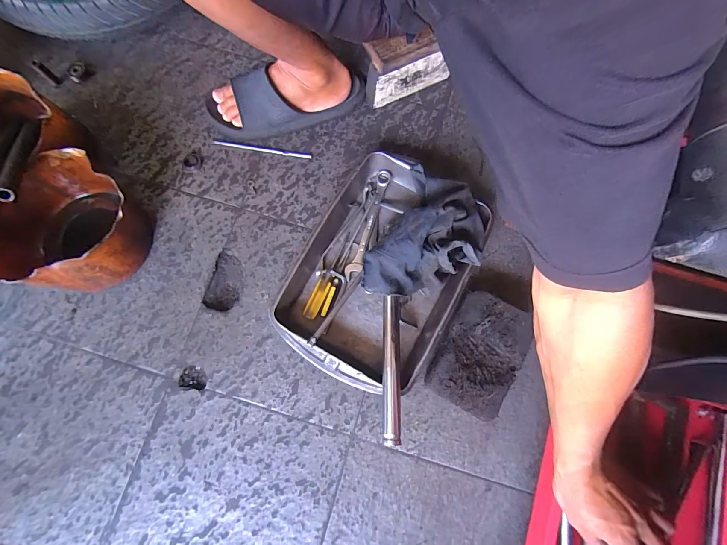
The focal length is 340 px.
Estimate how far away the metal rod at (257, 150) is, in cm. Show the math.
Edge pixels: (212, 142), (312, 157)
Real span across the line of sight ≈ 18.6 cm
Span in pixels = √((312 − 212)² + (157 − 142)²) = 101 px
Depth = focal length × real span / span in pixels = 340 × 18.6 / 101 = 62.6 cm
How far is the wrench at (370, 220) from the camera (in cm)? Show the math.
Edge pixels: (385, 169), (347, 284)
Real span across the line of sight ≈ 20.8 cm
Span in pixels = √((385 − 347)² + (284 − 169)²) = 121 px
Depth = focal length × real span / span in pixels = 340 × 20.8 / 121 = 58.4 cm
